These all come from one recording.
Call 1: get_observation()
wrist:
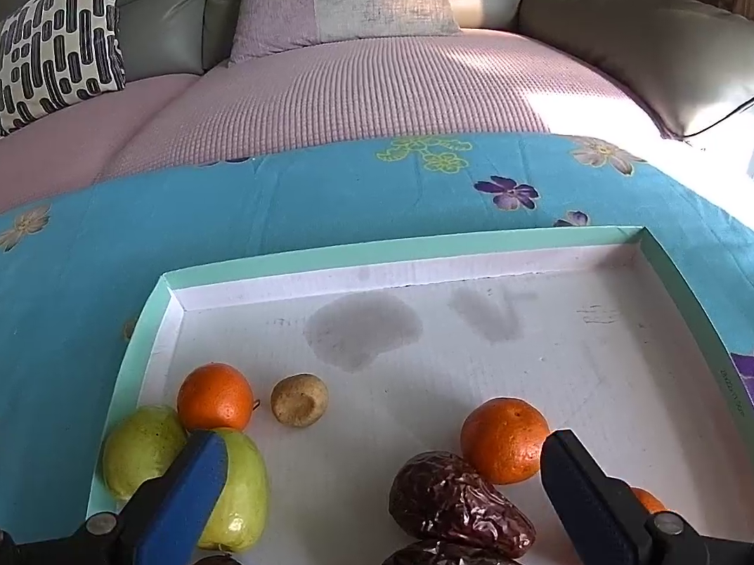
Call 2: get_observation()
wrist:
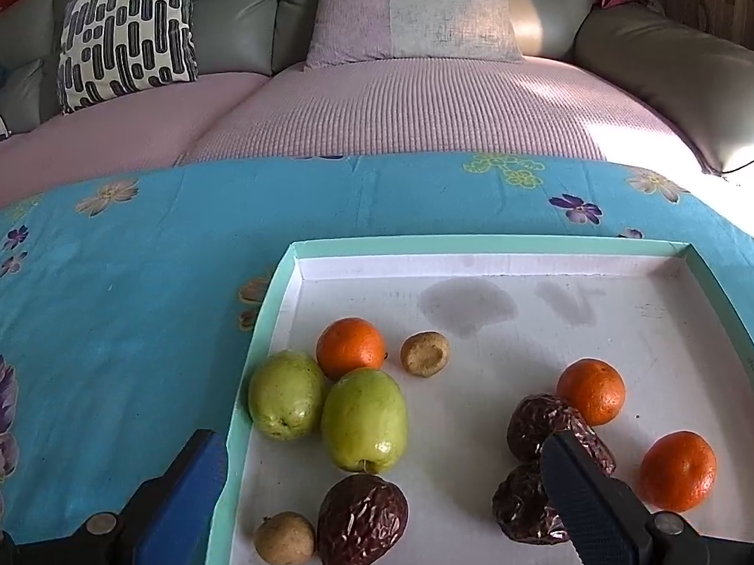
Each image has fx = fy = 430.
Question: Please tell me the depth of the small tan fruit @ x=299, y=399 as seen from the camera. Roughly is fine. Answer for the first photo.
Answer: Somewhere near 7 inches.

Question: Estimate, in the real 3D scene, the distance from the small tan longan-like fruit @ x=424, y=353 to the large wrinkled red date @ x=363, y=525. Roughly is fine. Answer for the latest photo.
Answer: Around 4 inches.

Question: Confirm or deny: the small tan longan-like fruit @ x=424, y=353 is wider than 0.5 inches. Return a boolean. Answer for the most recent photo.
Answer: true

